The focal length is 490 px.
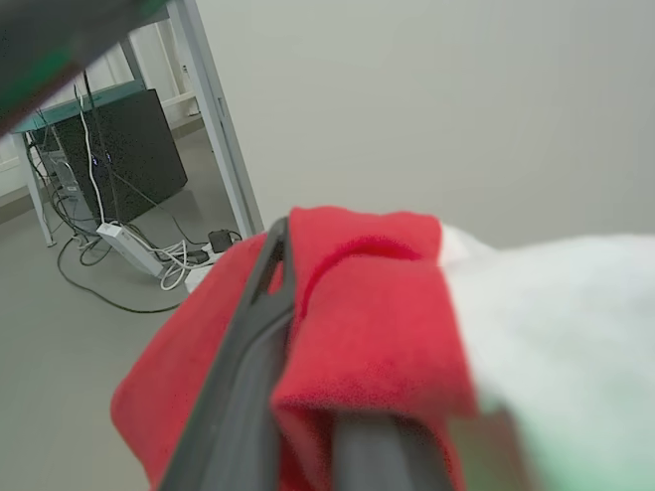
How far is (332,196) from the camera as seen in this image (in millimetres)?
819

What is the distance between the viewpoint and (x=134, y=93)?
2.009 metres

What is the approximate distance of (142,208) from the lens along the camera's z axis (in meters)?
2.143

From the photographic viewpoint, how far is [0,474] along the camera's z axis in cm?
90.1

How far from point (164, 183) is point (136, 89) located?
1.501 feet

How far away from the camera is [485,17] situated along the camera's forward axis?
1.857 feet

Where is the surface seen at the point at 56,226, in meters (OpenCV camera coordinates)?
(-1.132, -0.079, 1.974)

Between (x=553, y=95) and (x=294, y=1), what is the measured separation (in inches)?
14.84

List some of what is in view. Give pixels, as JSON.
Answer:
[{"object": "clothing", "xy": [375, 320]}]

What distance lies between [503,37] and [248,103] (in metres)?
0.427

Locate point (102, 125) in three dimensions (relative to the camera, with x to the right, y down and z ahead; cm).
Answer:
(-88.7, -47.0, 184.9)

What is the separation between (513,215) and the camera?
0.678 metres

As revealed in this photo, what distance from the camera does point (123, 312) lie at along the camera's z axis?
51.66 inches

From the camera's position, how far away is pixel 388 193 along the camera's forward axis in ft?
2.506

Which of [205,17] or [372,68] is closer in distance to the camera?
[372,68]

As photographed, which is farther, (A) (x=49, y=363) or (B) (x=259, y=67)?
(A) (x=49, y=363)

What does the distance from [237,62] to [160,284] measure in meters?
0.812

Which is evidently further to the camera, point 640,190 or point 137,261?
point 137,261
